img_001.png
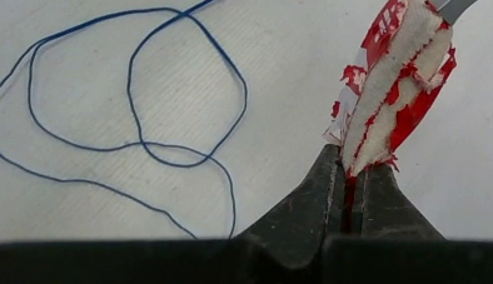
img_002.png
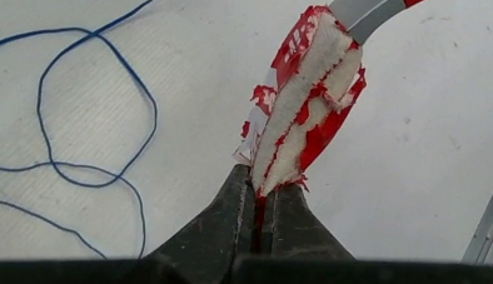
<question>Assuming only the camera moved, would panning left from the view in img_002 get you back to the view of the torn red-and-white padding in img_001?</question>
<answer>yes</answer>
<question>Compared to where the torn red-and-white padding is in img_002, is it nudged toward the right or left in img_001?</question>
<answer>right</answer>
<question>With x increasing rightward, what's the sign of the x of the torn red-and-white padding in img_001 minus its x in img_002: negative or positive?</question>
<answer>positive</answer>
